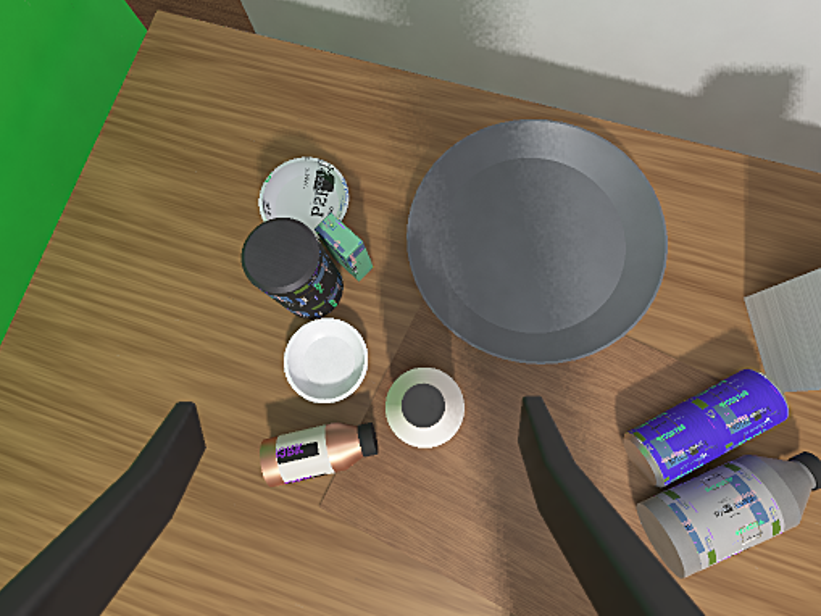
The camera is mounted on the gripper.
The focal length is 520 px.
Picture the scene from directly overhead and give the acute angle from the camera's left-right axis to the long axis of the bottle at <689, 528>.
23 degrees

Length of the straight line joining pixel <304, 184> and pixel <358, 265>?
0.130 m

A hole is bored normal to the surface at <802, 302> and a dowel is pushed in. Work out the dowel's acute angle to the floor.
0 degrees

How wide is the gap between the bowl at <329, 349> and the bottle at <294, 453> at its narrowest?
0.019 m

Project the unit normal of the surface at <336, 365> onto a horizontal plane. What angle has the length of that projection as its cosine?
90 degrees

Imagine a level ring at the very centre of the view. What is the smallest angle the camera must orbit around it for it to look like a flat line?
78 degrees

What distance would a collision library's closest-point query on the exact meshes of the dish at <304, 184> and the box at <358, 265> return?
0.013 m

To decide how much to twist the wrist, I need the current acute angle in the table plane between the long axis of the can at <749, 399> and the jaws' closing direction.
26 degrees

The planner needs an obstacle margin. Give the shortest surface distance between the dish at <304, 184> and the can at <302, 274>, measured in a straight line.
0.013 m

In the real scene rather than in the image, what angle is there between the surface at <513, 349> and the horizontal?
35 degrees

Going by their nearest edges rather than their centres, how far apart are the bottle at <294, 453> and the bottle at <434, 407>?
0.023 m

